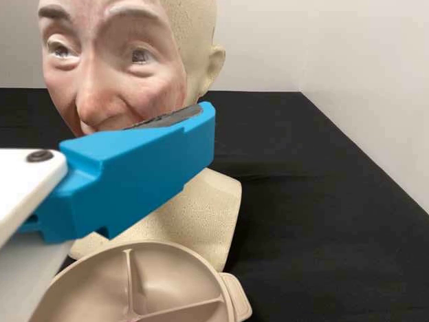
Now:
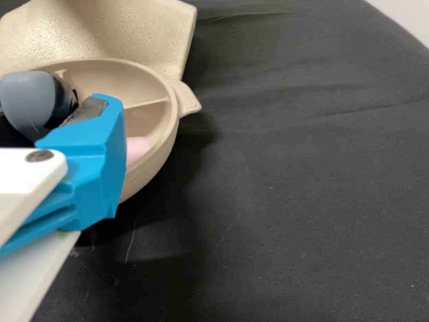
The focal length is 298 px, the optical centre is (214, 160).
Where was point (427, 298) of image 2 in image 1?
out of view
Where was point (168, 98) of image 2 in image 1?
[222, 298]
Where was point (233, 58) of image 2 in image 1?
[270, 227]
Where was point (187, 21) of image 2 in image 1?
[236, 204]
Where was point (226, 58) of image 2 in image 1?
[264, 225]
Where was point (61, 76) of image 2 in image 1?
[128, 255]
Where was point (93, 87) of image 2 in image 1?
[150, 264]
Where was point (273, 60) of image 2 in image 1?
[308, 234]
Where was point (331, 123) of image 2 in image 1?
out of view
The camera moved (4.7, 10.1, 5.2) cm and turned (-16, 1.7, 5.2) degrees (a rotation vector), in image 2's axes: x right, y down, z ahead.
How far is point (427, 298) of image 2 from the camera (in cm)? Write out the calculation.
Match in image 1: out of view, so can't triangulate
Depth by eye: about 18.2 cm
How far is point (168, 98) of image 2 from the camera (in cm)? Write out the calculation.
Match in image 1: (222, 298)
Lens distortion: small
Corrected for the turn = (222, 298) rotated by (16, -1.7, -5.2) degrees = (221, 206)
Shift in y = 206 - 98 = 108 px
Pixels from centre = 206 - 160 = 46 px
Depth = (focal length * move down - pixels from centre * move ahead) / shift = (298 * 10.1 - 46 * 5.2) / 108 = (3009.8 - 239.2) / 108 = 2770.6 / 108 = 25.7 cm
